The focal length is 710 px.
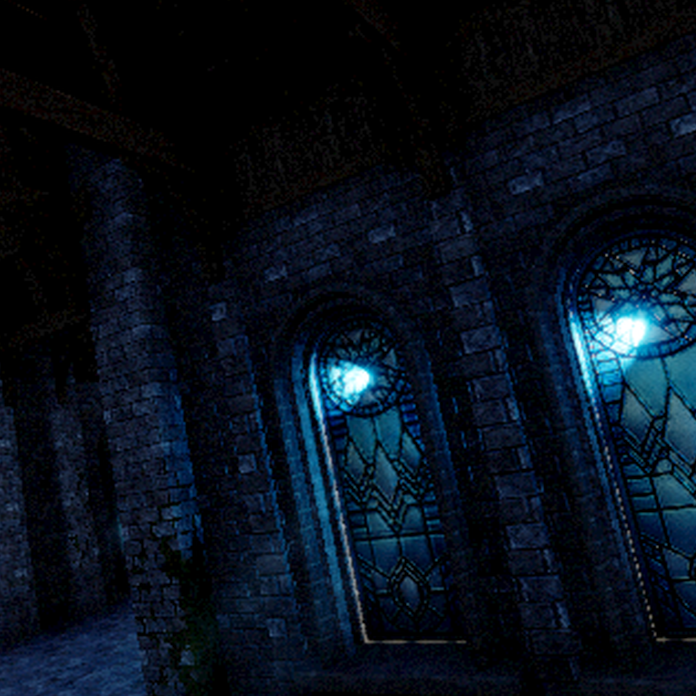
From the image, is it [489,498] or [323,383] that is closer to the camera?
[489,498]

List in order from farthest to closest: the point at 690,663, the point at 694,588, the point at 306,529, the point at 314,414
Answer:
the point at 314,414
the point at 306,529
the point at 694,588
the point at 690,663

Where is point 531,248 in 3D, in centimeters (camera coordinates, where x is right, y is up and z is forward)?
(173, 97, 724)

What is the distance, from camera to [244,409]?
8.64 meters

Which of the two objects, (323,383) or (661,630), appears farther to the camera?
(323,383)

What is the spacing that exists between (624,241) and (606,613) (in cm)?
342

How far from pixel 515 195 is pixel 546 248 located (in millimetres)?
741

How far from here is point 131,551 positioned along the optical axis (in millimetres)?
8858

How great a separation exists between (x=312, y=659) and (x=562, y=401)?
409 cm

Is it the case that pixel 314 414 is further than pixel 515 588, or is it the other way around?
pixel 314 414

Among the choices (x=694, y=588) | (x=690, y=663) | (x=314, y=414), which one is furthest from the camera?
(x=314, y=414)

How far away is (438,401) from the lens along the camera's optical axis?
7618 mm

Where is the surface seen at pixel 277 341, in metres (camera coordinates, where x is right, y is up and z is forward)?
(-0.87, 0.07, 8.20)

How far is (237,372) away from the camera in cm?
870

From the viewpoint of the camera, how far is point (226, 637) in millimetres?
8758

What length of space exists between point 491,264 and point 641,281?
1361 millimetres

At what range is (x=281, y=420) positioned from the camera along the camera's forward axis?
8164 mm

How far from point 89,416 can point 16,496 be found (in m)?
3.38

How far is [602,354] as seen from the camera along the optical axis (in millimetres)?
7314

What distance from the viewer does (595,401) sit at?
733 centimetres

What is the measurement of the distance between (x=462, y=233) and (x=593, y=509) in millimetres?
2904

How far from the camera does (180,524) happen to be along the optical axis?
8622 mm

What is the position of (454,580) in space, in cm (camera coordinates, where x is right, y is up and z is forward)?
(102, -236, 744)
